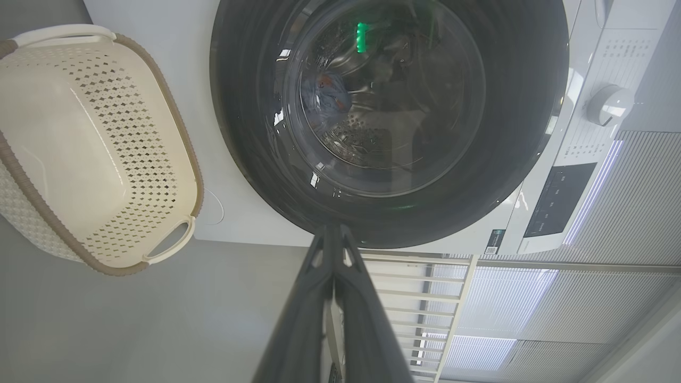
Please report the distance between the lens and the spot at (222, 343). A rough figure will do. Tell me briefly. 743 millimetres.
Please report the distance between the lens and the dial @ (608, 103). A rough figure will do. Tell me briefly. 327 millimetres.
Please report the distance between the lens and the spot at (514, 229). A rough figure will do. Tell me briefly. 463 millimetres.
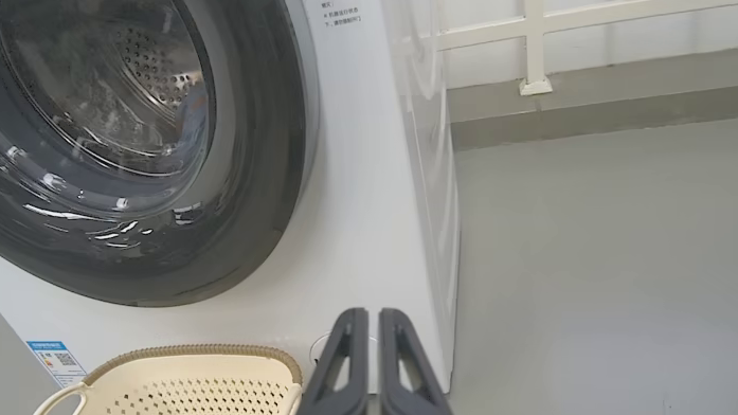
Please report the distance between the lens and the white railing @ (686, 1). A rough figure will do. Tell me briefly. 1116 millimetres.
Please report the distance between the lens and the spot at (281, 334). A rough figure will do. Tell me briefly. 587 millimetres.
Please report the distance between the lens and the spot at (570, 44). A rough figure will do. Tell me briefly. 1267 millimetres.
